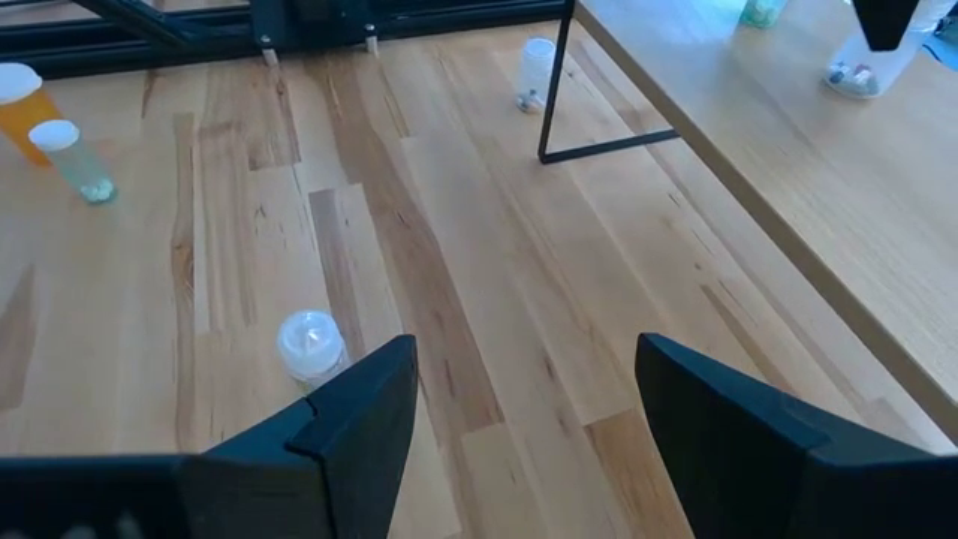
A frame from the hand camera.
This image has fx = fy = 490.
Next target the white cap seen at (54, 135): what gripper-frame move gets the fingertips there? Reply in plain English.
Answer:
My fingers reach the white cap seen at (54, 135) once I move 31.9 cm to the left, 2.6 cm up and 25.6 cm forward.
